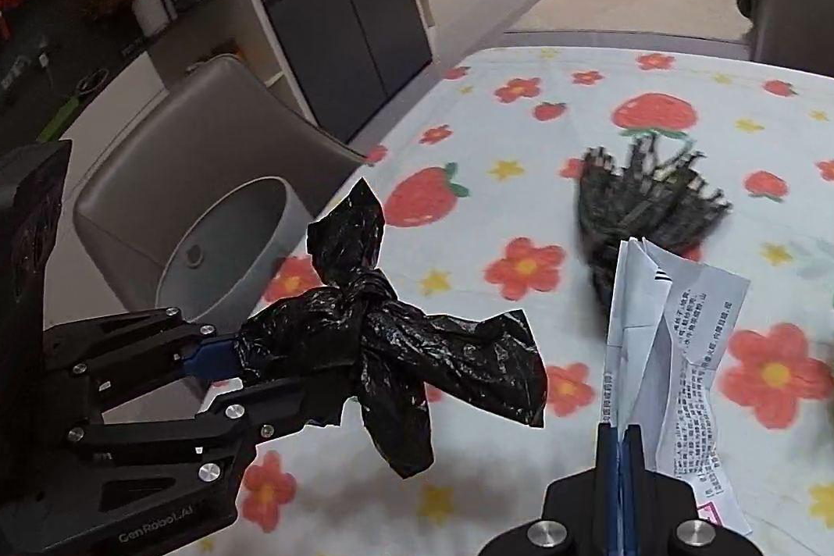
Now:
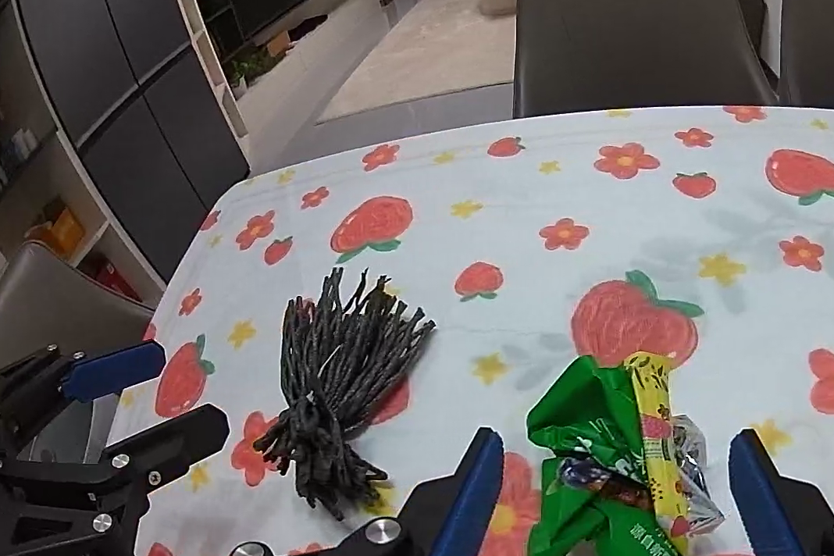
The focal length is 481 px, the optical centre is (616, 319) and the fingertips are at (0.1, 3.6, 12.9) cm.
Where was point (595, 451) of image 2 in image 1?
out of view
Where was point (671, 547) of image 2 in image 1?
out of view
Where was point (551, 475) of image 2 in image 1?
out of view
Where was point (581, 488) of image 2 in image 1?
out of view
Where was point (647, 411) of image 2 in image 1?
out of view
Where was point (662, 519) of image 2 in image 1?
out of view
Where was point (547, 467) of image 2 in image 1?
out of view
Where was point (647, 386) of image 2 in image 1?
out of view
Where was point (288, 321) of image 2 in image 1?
[586, 167]
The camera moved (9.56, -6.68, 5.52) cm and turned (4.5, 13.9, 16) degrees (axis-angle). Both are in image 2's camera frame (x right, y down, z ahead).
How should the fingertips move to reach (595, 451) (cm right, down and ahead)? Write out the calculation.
In image 1: out of view, so can't triangulate
Depth ≈ 19.3 cm
Right of the camera ≈ -0.9 cm
Down from the camera ≈ 5.5 cm
From the fingertips = (right, down, depth) - fingertips = (-0.9, 5.5, 19.3) - (0.1, 3.6, 12.9) = (-1.0, 1.9, 6.4) cm
Between the fingers? no
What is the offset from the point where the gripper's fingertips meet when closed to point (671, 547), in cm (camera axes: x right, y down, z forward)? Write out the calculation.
In image 1: out of view, so can't triangulate
Depth ≈ 17.3 cm
Right of the camera ≈ 2.1 cm
Down from the camera ≈ 9.0 cm
From the fingertips = (right, down, depth) - fingertips = (2.1, 9.0, 17.3) - (0.1, 3.6, 12.9) = (2.0, 5.4, 4.4) cm
Between the fingers? no
